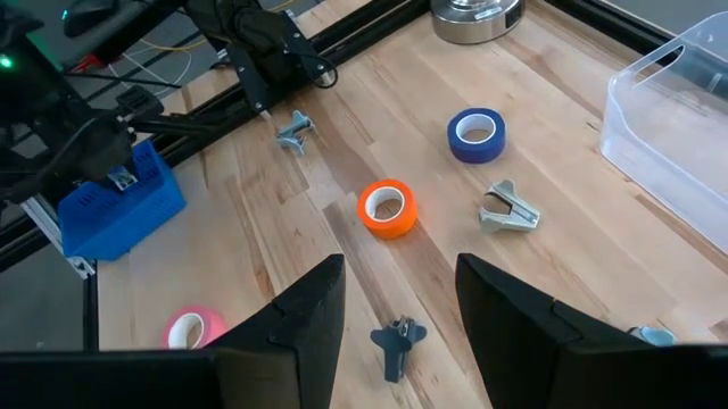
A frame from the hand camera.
Can you tell how much farther the camera is from the surface at column 187, row 98 than from the surface at column 711, row 219?
approximately 35.1 centimetres
Can you tell how much farther the camera is from the surface at column 168, row 328 than from the surface at column 693, row 318?
approximately 10.5 centimetres
Can you tell how much farther the camera is from the surface at column 472, row 124 than from the surface at column 571, row 211?
approximately 6.6 centimetres
Could you estimate how far the surface at column 430, row 91 is from the camera?
approximately 48.9 centimetres
distance the surface at column 187, row 98 and the surface at column 571, row 211
approximately 63.4 centimetres
What's the distance between the surface at column 168, row 328 and the surface at column 430, row 91?
approximately 42.3 centimetres
